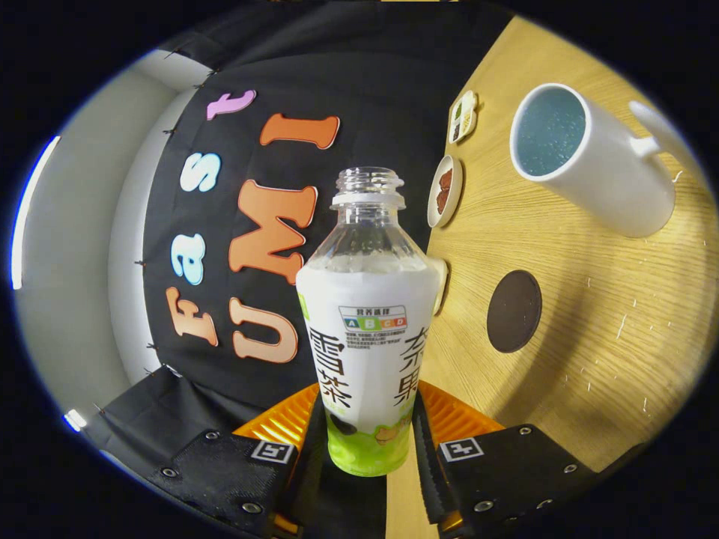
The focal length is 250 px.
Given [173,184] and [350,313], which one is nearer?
[350,313]

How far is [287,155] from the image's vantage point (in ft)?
2.33

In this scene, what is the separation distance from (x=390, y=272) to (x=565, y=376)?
183 mm

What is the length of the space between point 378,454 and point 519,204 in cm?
34.1

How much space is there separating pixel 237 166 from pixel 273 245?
14.91 inches

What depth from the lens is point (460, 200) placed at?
0.48 m

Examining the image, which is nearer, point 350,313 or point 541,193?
point 350,313

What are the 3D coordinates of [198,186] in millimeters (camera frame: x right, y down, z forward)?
(-646, -389, 772)

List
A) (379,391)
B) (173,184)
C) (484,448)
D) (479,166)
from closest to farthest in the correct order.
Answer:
(484,448)
(379,391)
(479,166)
(173,184)

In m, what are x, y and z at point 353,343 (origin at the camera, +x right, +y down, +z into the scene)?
(-0.002, 0.029, 0.082)

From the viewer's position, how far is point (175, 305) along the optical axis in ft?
2.95

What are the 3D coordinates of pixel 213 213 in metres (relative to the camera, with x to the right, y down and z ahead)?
(-0.542, -0.242, 0.778)

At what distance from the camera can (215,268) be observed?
0.81m

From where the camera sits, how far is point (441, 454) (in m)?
0.06

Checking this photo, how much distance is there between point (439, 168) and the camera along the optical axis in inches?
24.04

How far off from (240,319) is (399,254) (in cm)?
91.1

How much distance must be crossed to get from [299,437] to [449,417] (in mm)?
69

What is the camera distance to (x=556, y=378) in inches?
5.14

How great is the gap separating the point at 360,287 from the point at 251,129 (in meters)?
0.97

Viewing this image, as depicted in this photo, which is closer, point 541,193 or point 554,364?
point 554,364

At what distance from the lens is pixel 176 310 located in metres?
0.90

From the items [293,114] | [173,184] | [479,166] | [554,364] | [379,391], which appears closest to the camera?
[379,391]

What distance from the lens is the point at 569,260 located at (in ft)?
0.53
